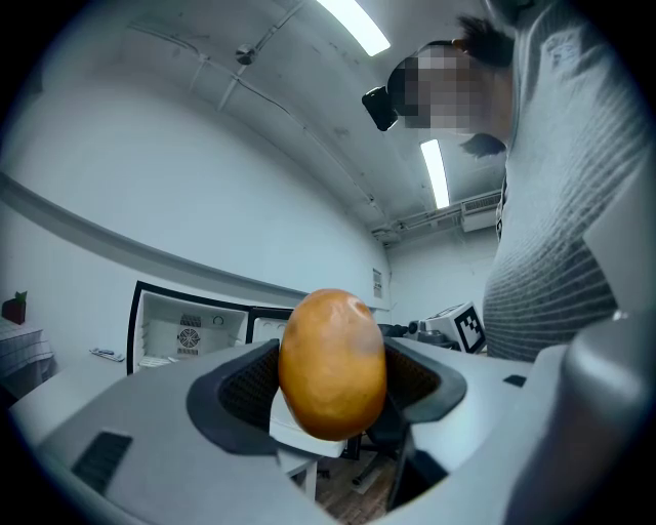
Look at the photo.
The depth gap between point column 236, row 198 and the farther point column 451, row 292 is 1.25 meters.
A string stretched from point column 373, row 228 to point column 451, row 292 would measure 2.01 meters.
The distance separating point column 237, row 180 and point column 236, row 198 is roughly 0.20 meters.
The estimated depth of point column 259, row 350 from the camera is 0.09 meters.
Out of point column 242, row 274 and point column 373, row 228, closest to the camera is point column 242, row 274.
Out of point column 213, row 225 and point column 237, row 180, the one further from the camera is point column 237, row 180.
